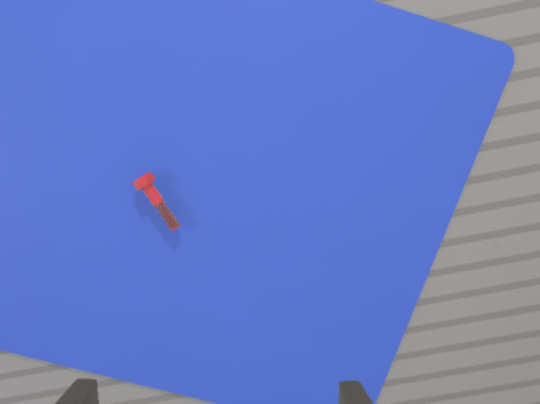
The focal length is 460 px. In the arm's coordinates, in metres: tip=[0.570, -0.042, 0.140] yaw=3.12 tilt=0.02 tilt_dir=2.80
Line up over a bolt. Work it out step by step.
Bolt: at (156, 199)
Spot straight below the gripper: (233, 239)
Offset right in the picture: about -0.050 m
Offset up in the picture: about 0.029 m
Picture right, in the arm's axes = (cos(yaw), sin(yaw)) = (cos(3.12), sin(3.12)) = (-1.000, 0.022)
Picture up, in the arm's axes = (-sin(yaw), cos(yaw)) = (-0.022, -1.000)
Move = offset right * picture right + offset up * picture up = -0.050 * (-1.000, 0.022) + 0.029 * (-0.022, -1.000) = (0.049, -0.030) m
Goal = tip + move = (0.570, -0.042) + (0.049, -0.030) = (0.619, -0.072) m
Distance to move = sqrt(0.049^2 + (-0.030)^2) = 0.057 m
Already lined up (within 0.02 m)? 0.057 >= 0.02, so no
